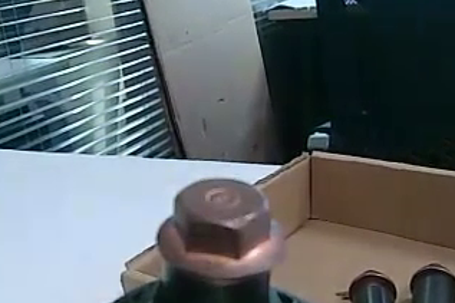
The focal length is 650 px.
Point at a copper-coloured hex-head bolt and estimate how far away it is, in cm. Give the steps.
Position in the image: (223, 237)
Edges: (174, 211), (282, 252)
Apparent span = sqrt((282 - 174)**2 + (252 - 211)**2) = 116 px
Actual span ~ 2.1 cm
Depth = focal length * actual span / apparent span = 650 * 2.1 / 116 = 11.8 cm
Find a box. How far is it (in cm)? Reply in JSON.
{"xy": [353, 216], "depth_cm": 37.4}
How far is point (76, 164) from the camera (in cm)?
56.5
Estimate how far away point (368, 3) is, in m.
0.716
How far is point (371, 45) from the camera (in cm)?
73.7
